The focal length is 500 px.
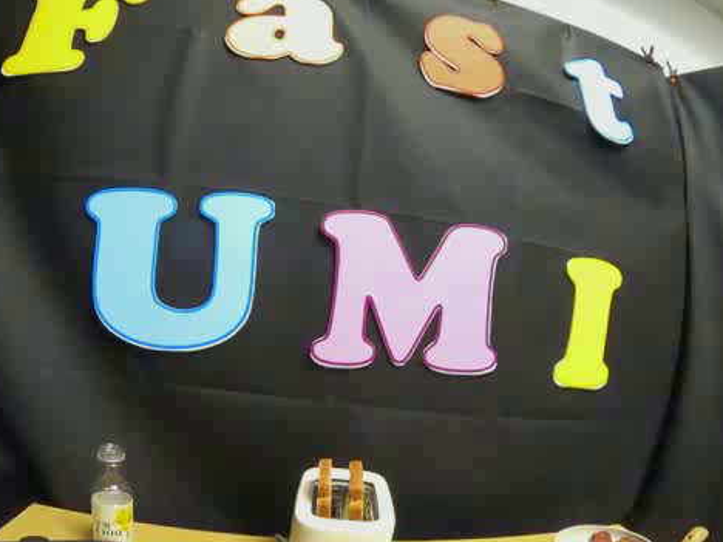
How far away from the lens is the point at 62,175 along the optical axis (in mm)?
756

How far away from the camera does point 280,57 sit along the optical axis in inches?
34.97

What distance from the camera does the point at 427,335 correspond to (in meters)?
0.853

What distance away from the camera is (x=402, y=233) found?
2.873 feet

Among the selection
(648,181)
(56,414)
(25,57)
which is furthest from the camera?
(648,181)

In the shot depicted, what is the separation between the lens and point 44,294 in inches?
27.58

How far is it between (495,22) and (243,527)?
134.7cm

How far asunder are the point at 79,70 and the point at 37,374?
0.673m

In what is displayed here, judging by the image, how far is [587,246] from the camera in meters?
0.964

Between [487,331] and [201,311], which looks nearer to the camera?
[201,311]

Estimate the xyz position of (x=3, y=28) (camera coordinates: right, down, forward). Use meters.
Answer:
(-0.715, -0.660, 0.751)

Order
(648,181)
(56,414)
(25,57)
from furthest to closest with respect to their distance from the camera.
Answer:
(648,181), (25,57), (56,414)

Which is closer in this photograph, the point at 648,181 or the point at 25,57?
the point at 25,57

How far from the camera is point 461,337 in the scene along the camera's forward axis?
862mm

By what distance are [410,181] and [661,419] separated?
814 millimetres

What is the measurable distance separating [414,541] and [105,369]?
64.5 cm

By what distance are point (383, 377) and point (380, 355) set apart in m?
0.042

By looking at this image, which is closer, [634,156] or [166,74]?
[166,74]

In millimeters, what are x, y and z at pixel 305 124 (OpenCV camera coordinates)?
(-91, -309, 872)

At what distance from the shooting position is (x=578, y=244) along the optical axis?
0.958 m

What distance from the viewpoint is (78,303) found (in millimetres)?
716

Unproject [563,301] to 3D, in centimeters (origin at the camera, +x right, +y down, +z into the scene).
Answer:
(40.5, 5.5, 93.0)

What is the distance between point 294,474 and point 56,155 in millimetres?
779
